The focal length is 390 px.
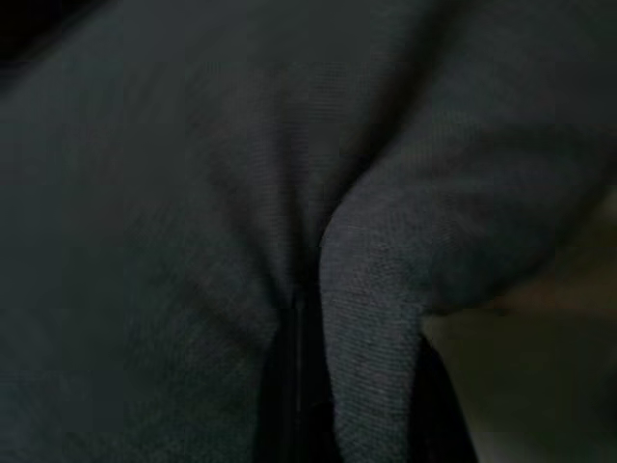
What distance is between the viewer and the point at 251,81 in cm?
10.0

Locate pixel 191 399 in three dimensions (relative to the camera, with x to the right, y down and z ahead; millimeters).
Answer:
(-25, 37, 83)

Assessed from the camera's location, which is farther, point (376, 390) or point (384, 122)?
point (384, 122)

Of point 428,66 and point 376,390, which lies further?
point 428,66

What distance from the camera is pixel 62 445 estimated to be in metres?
0.08

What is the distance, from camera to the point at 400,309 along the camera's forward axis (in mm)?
64

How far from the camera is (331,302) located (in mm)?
74

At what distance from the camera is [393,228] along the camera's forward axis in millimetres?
75

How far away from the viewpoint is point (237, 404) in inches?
3.30

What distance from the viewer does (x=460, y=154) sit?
93 mm

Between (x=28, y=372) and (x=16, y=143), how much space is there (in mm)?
64

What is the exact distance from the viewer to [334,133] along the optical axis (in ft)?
0.32

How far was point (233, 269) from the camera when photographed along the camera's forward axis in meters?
0.09

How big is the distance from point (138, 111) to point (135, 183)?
0.81 inches

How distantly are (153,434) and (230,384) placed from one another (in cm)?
1.9

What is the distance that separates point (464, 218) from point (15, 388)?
0.11m

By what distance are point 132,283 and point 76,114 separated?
0.05 m

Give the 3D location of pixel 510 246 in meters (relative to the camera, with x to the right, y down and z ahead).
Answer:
(0.047, 0.005, 0.090)

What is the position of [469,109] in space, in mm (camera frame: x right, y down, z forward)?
(41, -30, 99)

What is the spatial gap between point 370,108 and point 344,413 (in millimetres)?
72

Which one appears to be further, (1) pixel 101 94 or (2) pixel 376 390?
(1) pixel 101 94
